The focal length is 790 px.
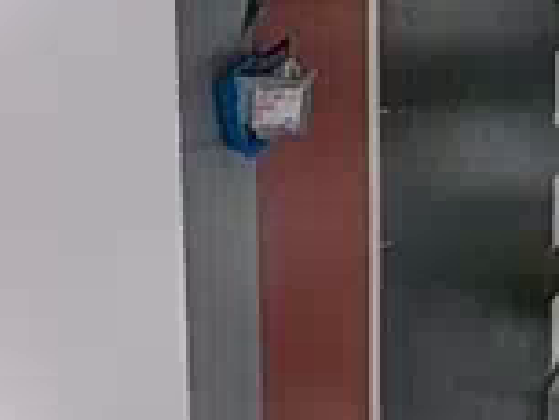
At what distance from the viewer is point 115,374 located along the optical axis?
0.396 m

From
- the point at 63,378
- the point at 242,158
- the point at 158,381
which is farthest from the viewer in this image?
the point at 242,158

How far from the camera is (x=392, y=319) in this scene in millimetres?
3323

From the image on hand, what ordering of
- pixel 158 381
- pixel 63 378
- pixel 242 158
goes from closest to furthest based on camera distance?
pixel 63 378 < pixel 158 381 < pixel 242 158

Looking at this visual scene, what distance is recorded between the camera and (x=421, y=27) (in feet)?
11.413

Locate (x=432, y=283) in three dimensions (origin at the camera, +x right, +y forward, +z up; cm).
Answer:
(66.1, 378.7, -31.9)

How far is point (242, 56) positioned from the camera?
2085mm

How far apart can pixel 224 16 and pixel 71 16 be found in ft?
5.636

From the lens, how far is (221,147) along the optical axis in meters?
2.043

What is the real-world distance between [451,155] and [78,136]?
368.3cm

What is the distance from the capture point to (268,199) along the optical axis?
2308mm

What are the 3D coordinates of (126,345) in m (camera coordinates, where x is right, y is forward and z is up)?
(-0.079, 0.403, -0.069)

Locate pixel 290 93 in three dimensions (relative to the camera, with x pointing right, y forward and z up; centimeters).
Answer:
(2.0, 201.2, 29.5)

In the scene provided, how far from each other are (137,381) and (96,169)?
4.60 inches

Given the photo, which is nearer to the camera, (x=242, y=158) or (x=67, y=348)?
(x=67, y=348)

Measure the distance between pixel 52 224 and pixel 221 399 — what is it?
185.0 centimetres

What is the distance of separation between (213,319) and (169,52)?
1.702 metres

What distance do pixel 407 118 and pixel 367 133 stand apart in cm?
44.0

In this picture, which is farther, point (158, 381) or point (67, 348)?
point (158, 381)

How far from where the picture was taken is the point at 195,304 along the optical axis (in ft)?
6.517

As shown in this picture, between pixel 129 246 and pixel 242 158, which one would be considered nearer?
pixel 129 246

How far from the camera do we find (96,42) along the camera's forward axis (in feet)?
1.194

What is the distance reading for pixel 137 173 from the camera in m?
0.400
